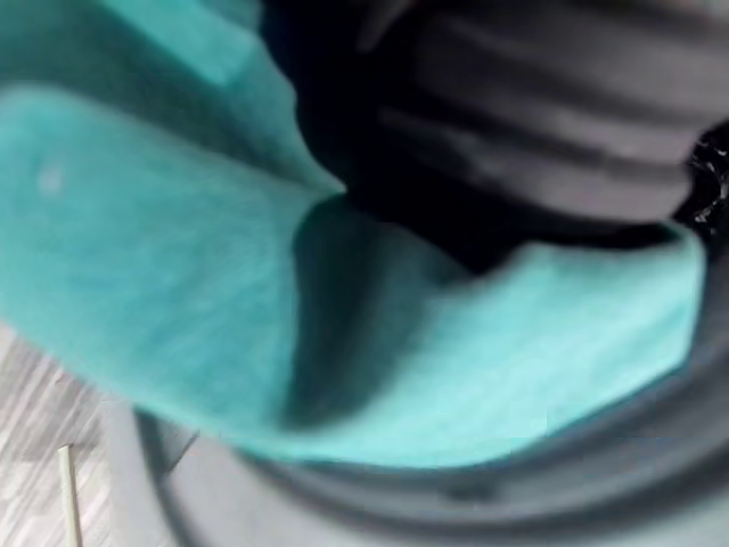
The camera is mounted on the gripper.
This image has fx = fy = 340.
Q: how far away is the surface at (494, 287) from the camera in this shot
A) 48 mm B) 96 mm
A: A
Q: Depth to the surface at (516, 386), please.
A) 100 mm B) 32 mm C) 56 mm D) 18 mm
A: C
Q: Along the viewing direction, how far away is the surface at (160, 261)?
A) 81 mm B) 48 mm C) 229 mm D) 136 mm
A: B
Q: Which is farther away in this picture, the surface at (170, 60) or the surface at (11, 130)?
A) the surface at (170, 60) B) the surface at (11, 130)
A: A
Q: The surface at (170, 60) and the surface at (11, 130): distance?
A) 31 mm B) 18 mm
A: A
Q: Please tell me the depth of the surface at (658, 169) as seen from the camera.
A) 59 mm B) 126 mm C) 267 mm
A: A
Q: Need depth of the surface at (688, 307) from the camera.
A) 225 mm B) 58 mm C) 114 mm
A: B
